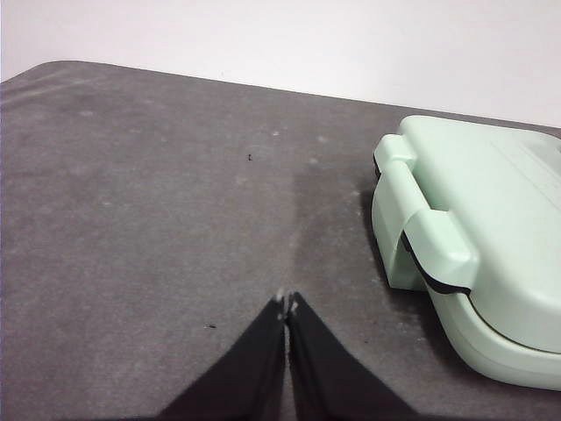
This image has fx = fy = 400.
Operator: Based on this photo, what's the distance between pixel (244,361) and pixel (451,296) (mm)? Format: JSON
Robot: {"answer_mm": 188}
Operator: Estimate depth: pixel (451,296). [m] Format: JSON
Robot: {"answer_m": 0.237}
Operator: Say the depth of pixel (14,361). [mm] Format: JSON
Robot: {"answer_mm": 214}
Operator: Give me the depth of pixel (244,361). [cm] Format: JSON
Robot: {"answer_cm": 8.2}
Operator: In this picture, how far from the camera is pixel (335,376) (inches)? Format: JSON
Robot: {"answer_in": 3.0}
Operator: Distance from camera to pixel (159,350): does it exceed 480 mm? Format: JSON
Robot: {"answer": false}
